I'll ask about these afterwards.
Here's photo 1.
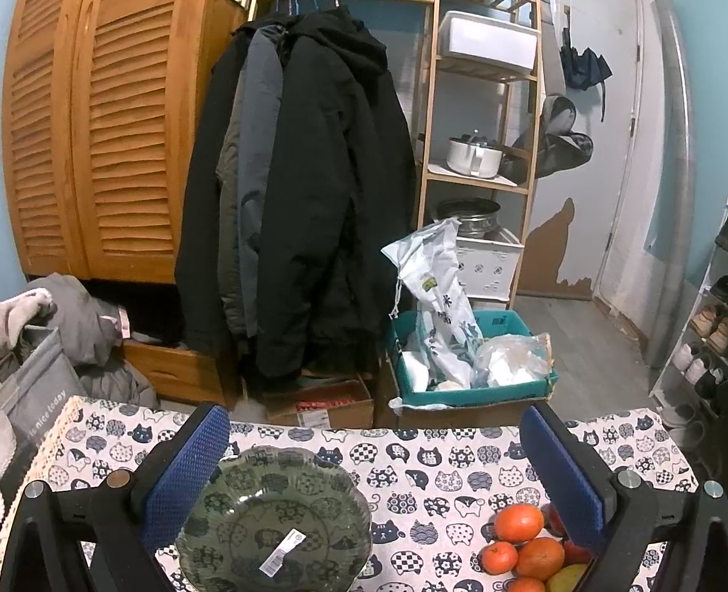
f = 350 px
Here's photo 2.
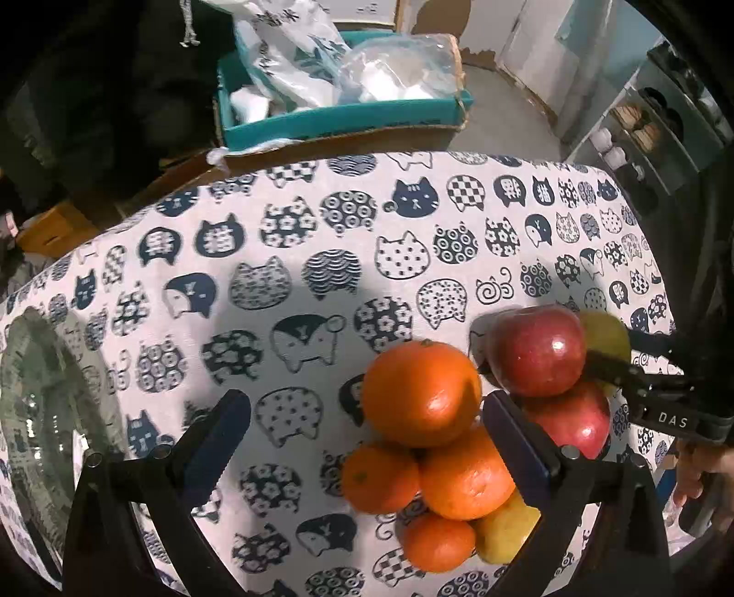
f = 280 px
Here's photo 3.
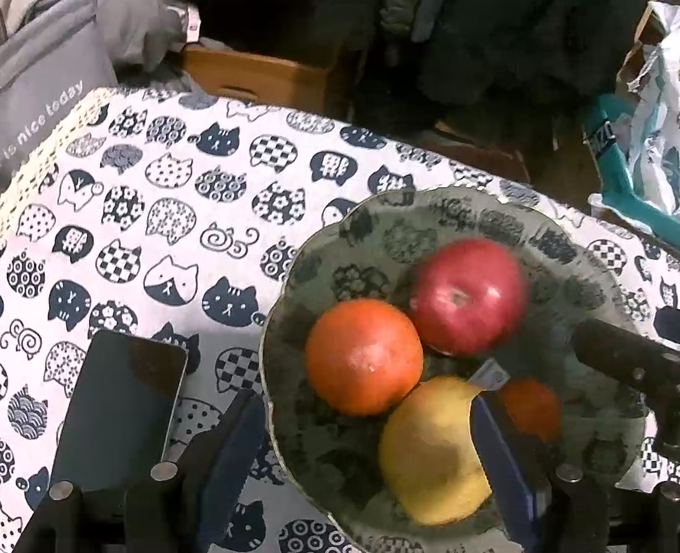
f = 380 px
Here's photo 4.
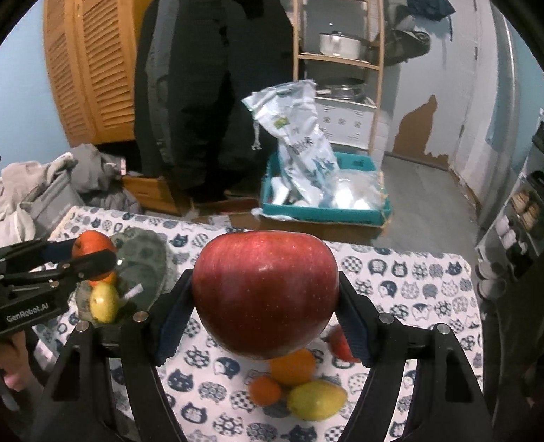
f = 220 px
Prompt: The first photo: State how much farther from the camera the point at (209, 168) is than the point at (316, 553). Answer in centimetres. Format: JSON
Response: {"result_cm": 26}

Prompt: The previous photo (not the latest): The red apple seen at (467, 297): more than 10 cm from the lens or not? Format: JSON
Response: {"result": true}

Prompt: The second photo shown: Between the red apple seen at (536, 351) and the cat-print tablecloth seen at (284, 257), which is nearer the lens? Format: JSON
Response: {"result": "red apple"}

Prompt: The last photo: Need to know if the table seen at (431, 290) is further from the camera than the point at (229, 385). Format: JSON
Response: {"result": true}

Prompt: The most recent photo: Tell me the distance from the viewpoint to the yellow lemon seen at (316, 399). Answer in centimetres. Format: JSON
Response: {"result_cm": 20}

